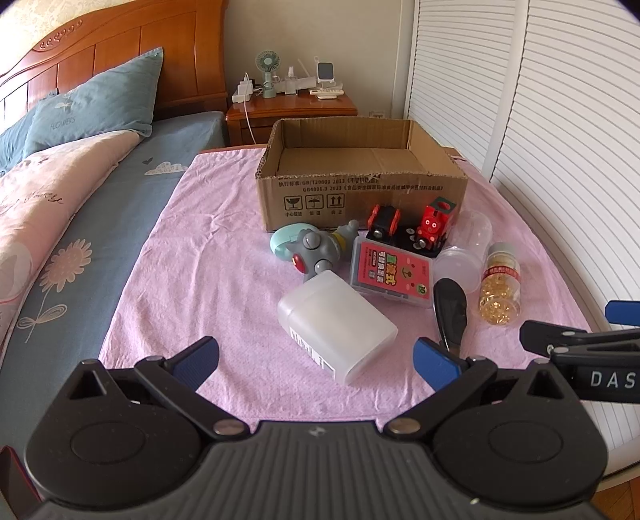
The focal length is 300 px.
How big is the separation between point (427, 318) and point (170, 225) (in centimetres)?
34.7

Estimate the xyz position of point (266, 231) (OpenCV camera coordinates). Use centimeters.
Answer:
(-6.1, -4.6, 36.5)

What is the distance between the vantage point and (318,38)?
1.04 meters

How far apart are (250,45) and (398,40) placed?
68.4 cm

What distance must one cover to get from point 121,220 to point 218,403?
0.51 m

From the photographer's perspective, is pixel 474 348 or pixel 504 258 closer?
pixel 474 348

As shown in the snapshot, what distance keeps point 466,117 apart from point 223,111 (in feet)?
3.01

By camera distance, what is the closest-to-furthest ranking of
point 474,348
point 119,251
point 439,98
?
point 474,348 < point 119,251 < point 439,98

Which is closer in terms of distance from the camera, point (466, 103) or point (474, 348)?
point (474, 348)

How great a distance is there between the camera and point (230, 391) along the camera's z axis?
0.22m

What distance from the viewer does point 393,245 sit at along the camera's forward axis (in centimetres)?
32.8

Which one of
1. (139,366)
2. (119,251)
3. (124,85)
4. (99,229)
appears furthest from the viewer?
(124,85)

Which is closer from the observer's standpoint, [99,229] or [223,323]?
[223,323]

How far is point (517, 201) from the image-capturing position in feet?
1.98

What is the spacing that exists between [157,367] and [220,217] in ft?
1.08

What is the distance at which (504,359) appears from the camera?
0.23 m

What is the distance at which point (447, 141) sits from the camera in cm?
97.6

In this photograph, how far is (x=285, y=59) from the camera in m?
1.09

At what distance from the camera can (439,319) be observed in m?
0.26

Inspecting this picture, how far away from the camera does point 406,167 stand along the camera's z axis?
17.94 inches

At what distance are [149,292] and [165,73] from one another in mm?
1104

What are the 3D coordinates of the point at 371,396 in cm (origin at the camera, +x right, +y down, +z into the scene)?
(4.5, 10.3, 22.1)

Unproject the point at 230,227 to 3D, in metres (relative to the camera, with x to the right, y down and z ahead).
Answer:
(-0.111, -0.053, 0.374)
